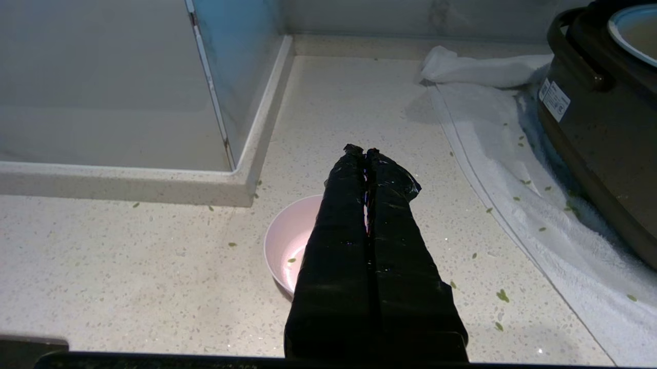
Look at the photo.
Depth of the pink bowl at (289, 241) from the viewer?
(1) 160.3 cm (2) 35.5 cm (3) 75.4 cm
(2)
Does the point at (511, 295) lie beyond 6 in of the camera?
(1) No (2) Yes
(2)
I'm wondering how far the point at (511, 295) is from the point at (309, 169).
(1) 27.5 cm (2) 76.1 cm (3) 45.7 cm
(1)
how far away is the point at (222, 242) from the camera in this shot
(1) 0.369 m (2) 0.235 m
(1)
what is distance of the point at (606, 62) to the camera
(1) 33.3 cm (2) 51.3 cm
(1)
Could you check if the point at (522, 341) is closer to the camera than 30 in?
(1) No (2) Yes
(2)
